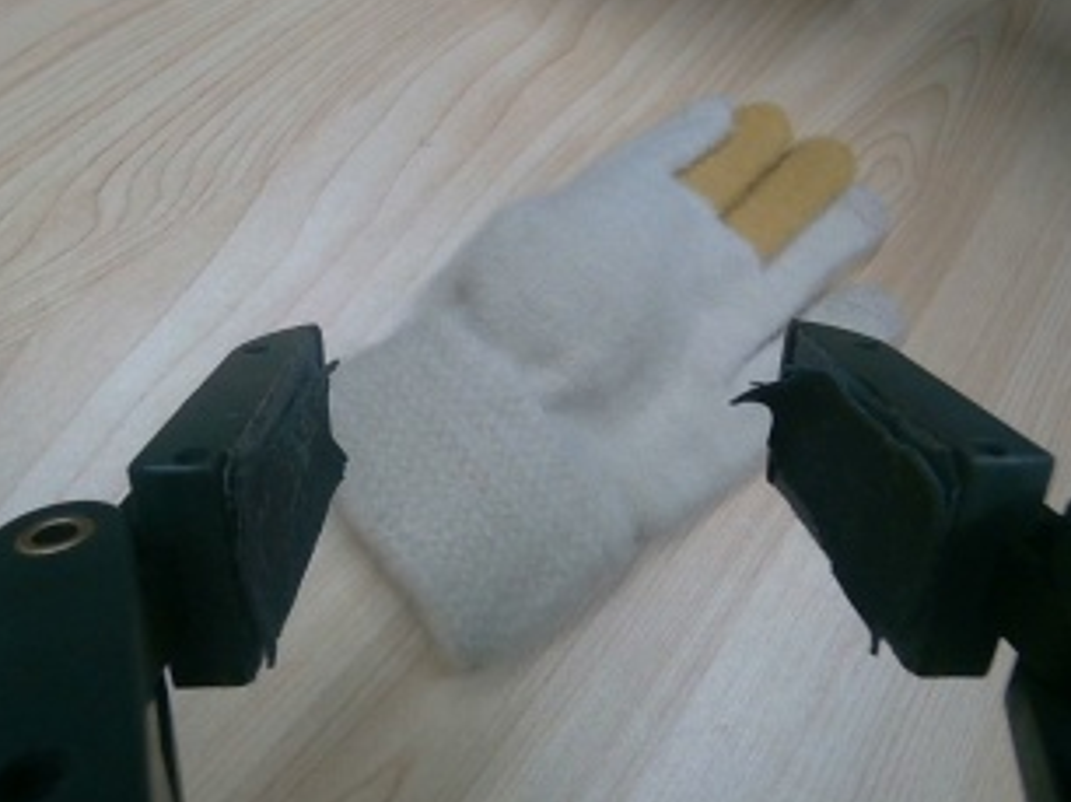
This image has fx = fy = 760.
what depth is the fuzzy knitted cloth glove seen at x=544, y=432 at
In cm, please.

17.8

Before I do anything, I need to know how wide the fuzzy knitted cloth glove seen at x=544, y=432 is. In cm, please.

9.1

